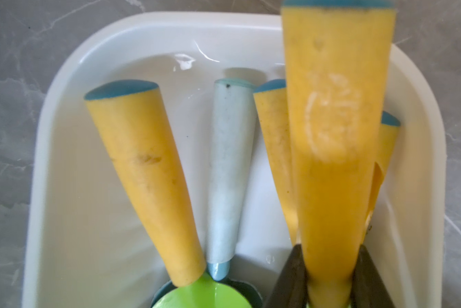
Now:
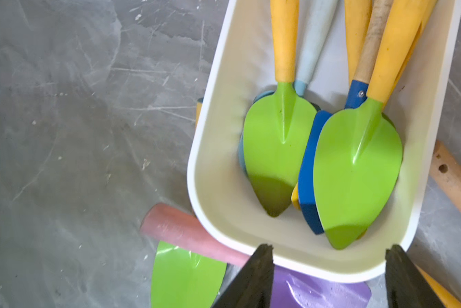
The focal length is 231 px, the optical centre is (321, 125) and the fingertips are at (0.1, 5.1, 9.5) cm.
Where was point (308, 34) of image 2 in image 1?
[215, 194]
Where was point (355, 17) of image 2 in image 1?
[279, 165]
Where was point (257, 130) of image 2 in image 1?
out of view
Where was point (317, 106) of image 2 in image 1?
[250, 291]
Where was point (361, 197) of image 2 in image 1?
out of view
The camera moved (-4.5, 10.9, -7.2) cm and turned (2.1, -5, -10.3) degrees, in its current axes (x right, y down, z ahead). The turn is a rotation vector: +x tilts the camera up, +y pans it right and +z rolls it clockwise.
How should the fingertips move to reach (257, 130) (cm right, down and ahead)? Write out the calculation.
Same point in image 1: out of view, so can't triangulate
Estimated depth ≈ 21.2 cm
Right of the camera = (x - centre x) · depth / focal length = (257 - 321) · 21.2 / 231 = -5.9 cm
Down from the camera = (y - centre y) · depth / focal length = (130 - 125) · 21.2 / 231 = 0.5 cm
From the fingertips = (right, down, depth) - fingertips = (-5.9, 0.5, 21.2) - (0.1, 5.1, 9.5) = (-6.0, -4.6, 11.7) cm
Is that point where the fingertips would close? no
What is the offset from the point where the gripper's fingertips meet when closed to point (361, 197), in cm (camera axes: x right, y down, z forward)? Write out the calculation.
Same point in image 1: out of view, so can't triangulate
Estimated depth ≈ 19.0 cm
Right of the camera ≈ 3.3 cm
Down from the camera ≈ 5.5 cm
From the fingertips = (right, down, depth) - fingertips = (3.3, 5.5, 19.0) - (0.1, 5.1, 9.5) = (3.2, 0.4, 9.5) cm
Is that point where the fingertips would close? no
